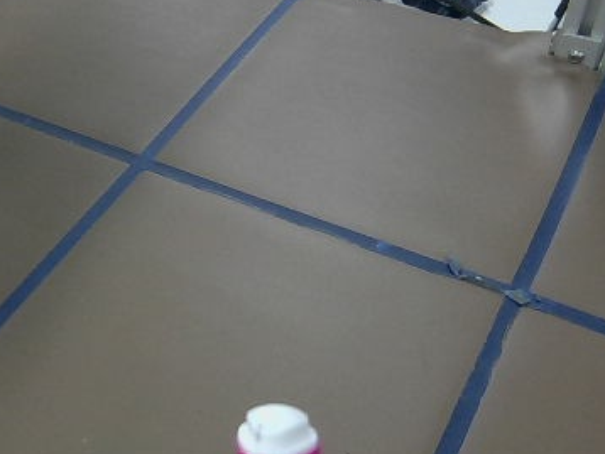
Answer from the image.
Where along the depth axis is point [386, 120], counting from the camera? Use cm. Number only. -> 54
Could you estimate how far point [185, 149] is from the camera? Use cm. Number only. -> 52
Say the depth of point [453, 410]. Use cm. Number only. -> 39
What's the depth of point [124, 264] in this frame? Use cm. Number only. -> 45
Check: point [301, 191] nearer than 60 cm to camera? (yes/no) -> Yes
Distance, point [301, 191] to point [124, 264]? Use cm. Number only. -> 12
